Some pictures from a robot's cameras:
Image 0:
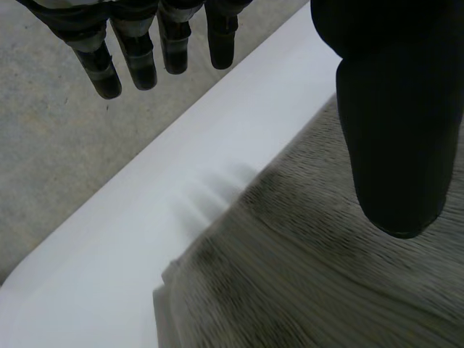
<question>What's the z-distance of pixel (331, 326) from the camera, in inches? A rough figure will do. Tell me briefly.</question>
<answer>Pixel (331, 326) is at a depth of 6 in.</answer>
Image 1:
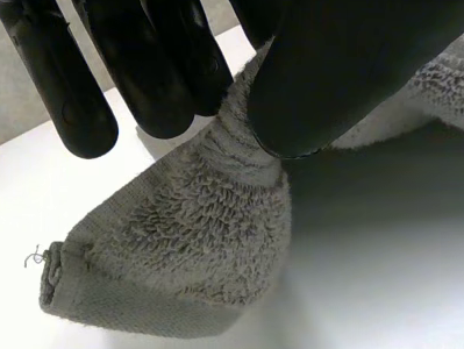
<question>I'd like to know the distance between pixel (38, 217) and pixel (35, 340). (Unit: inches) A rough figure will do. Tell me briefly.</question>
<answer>The straight-line distance between pixel (38, 217) and pixel (35, 340) is 6 in.</answer>
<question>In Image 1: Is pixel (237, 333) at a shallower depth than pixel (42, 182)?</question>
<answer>Yes</answer>
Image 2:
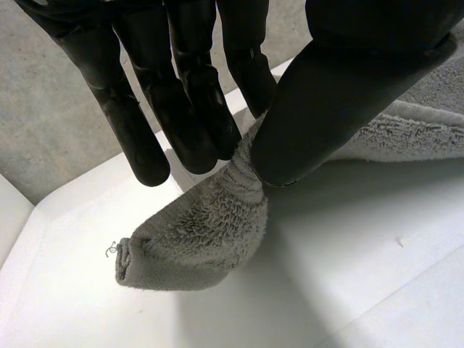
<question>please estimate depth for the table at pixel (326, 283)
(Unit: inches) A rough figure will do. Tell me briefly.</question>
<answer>The table at pixel (326, 283) has a depth from the camera of 7 in.</answer>
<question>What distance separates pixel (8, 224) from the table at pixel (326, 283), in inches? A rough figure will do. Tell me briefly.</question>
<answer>The Euclidean distance from pixel (8, 224) to the table at pixel (326, 283) measures 21 in.</answer>
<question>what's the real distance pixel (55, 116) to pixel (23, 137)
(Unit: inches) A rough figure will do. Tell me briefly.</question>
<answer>A straight line from pixel (55, 116) to pixel (23, 137) would be 3 in long.</answer>
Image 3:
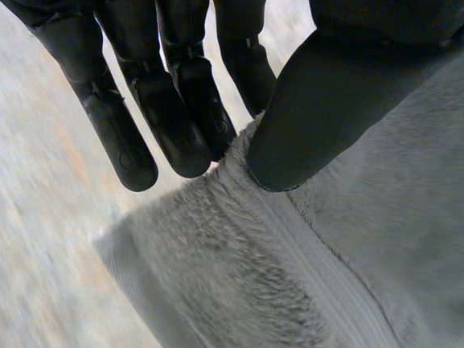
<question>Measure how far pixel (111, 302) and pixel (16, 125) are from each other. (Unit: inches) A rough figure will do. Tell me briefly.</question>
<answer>Taking depth into account, pixel (111, 302) and pixel (16, 125) are 13 in apart.</answer>
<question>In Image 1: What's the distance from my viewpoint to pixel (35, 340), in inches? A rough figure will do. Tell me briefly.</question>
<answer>From the lens, pixel (35, 340) is about 11 in away.</answer>
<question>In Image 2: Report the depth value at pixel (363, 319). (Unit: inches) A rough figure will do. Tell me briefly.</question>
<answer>Pixel (363, 319) appears at a camera distance of 6 in.</answer>
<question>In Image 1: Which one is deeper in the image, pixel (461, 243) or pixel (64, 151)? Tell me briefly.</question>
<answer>Checking pixel (64, 151) against pixel (461, 243), the farther from the camera turns out to be pixel (64, 151).</answer>
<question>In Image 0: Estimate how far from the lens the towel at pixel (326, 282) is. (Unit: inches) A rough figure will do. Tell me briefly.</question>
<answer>The distance between the lens and the towel at pixel (326, 282) is 6 in.</answer>
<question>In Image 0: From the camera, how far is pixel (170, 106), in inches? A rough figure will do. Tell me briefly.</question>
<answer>The distance from the camera to pixel (170, 106) is 22 in.</answer>
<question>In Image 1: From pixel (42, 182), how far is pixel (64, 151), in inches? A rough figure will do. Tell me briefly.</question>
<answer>The real-world distance between pixel (42, 182) and pixel (64, 151) is approximately 2 in.</answer>
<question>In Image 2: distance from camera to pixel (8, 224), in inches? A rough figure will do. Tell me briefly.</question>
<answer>Pixel (8, 224) is at a depth of 19 in.</answer>
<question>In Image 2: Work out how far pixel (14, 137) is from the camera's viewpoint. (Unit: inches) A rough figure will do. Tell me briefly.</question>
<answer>The distance between the lens and pixel (14, 137) is 21 in.</answer>
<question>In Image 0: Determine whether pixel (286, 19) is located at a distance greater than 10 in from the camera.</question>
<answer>Yes</answer>
